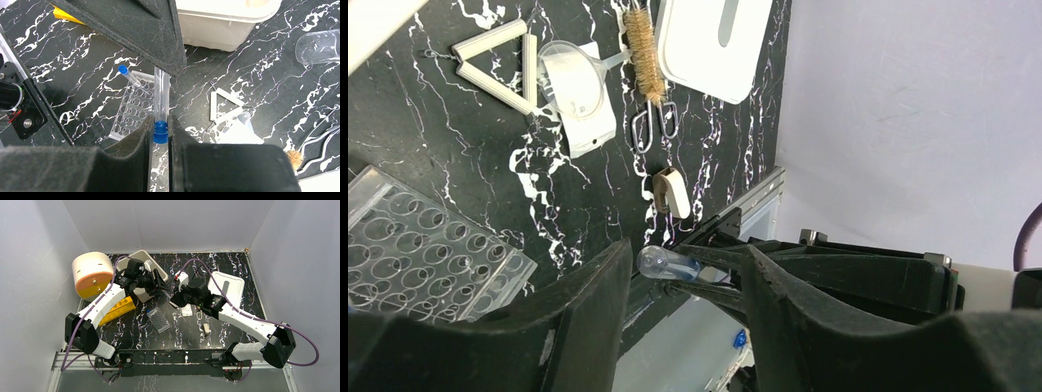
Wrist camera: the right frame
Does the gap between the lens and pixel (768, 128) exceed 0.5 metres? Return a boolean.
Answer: true
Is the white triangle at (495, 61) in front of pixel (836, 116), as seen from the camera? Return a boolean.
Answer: true
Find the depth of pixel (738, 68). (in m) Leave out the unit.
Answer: 0.50
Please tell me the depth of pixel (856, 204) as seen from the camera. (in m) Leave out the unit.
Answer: 0.71
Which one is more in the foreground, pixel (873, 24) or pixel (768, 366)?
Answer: pixel (768, 366)
